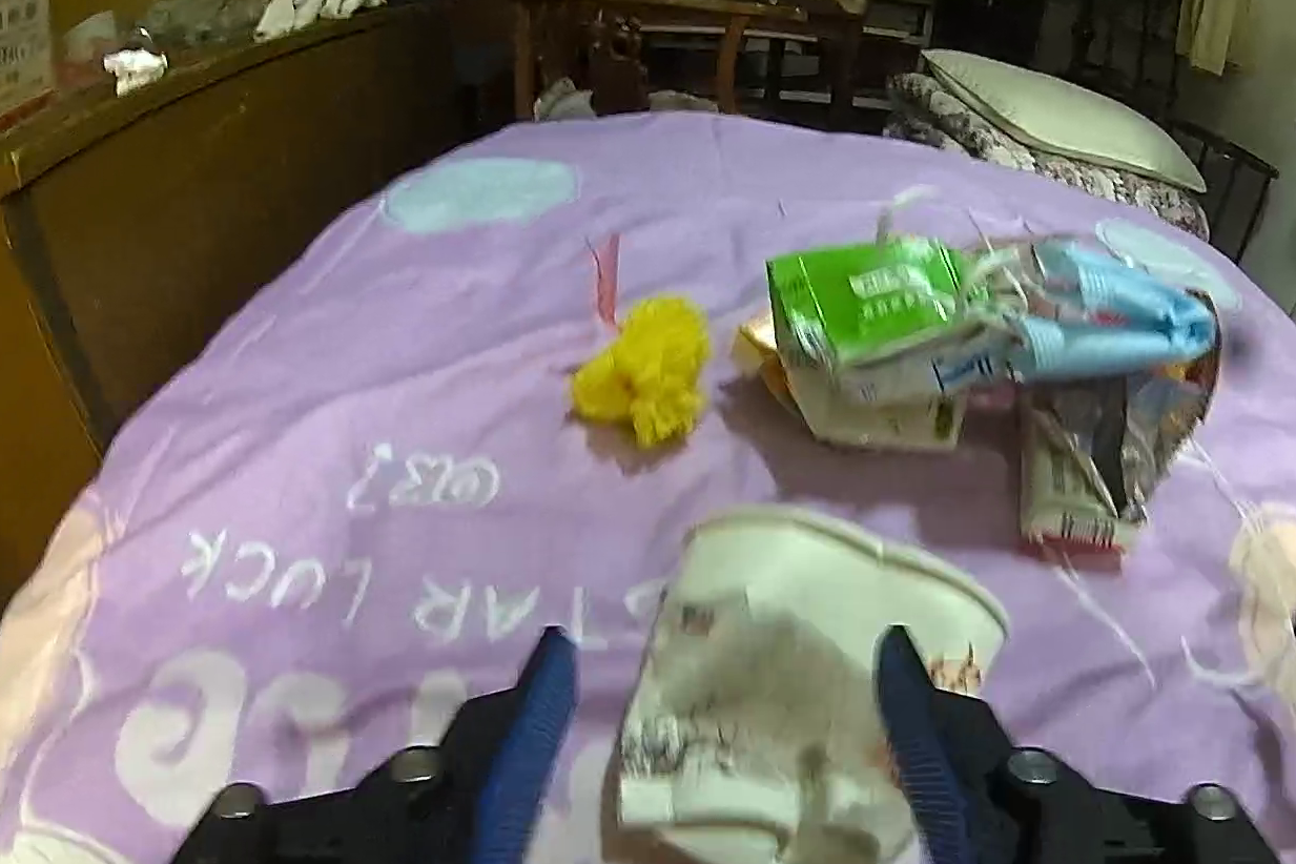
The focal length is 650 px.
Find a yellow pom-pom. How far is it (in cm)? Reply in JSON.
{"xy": [648, 372], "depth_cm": 22.0}
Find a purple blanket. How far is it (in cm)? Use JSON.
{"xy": [327, 414], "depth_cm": 23.3}
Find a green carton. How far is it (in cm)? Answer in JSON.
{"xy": [863, 309], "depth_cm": 20.7}
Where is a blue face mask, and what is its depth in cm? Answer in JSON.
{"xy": [1115, 330], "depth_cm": 16.6}
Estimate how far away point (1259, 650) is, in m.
0.187
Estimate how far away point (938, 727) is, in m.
0.081
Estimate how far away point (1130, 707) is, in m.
0.170
